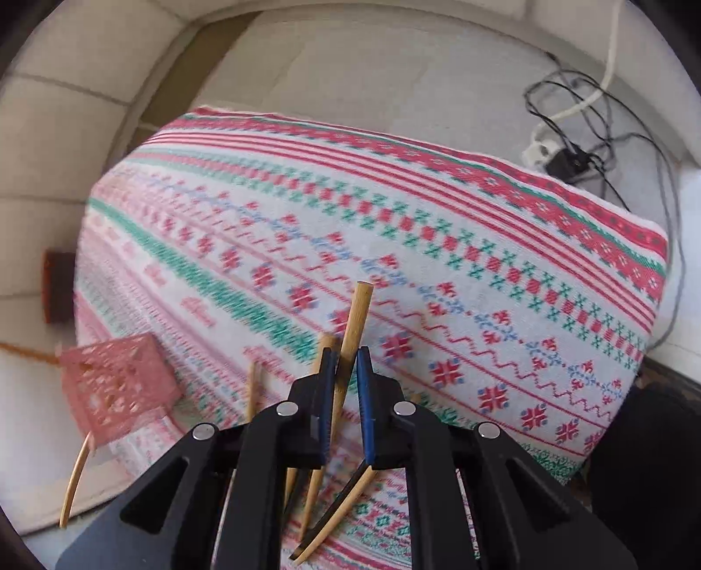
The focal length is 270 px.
Operator: Locate a thick chopstick and estimate the distance from the camera (m). Write NOT_FOUND for anything that's not in the picture.
Robot: (357, 316), 0.11 metres
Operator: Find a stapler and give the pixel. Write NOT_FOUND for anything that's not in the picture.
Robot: NOT_FOUND
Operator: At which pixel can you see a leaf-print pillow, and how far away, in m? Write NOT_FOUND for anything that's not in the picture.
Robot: NOT_FOUND
